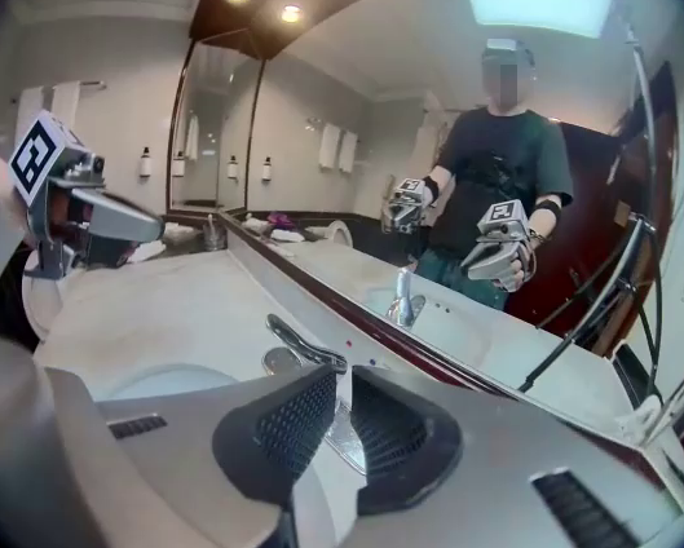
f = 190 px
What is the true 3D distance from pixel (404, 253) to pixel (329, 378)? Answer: approximately 207.8 cm
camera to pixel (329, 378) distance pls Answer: approximately 10.2 cm
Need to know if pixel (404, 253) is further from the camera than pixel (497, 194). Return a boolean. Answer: true
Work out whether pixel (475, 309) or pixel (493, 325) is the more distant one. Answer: pixel (475, 309)
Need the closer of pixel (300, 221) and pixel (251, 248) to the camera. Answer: pixel (251, 248)
